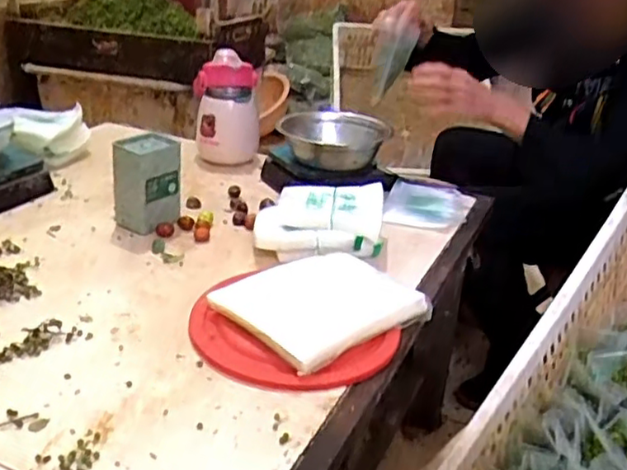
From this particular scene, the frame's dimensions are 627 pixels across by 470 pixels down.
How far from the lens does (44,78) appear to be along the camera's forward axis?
209.6 cm

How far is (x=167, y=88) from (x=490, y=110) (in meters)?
1.233

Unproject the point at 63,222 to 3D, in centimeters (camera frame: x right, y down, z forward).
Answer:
(-36.7, -1.9, 95.7)

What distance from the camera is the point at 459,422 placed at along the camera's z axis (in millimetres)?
1244

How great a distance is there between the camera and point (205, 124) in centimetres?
121.3

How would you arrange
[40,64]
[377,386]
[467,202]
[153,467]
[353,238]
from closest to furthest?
[153,467], [377,386], [353,238], [467,202], [40,64]

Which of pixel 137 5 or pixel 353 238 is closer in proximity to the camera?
pixel 353 238

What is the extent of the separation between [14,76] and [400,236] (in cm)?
166.1

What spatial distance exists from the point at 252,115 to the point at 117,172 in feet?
1.278

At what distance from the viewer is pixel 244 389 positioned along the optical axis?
0.623 meters

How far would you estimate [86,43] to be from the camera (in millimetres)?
2083

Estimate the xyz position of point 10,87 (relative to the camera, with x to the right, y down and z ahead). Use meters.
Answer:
(-0.992, -0.482, 2.136)

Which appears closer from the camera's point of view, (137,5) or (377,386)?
(377,386)

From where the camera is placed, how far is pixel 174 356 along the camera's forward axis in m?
0.670

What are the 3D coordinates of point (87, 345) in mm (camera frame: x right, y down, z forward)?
(-237, 116, 684)

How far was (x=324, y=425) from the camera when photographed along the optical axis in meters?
0.592

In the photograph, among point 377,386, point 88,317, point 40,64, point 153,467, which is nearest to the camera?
point 153,467

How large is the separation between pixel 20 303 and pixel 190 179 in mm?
435

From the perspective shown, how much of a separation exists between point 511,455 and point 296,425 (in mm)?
312

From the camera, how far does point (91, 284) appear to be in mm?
793

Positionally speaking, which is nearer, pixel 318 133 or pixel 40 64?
pixel 318 133

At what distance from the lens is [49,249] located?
0.873 m

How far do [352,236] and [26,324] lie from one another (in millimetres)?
407
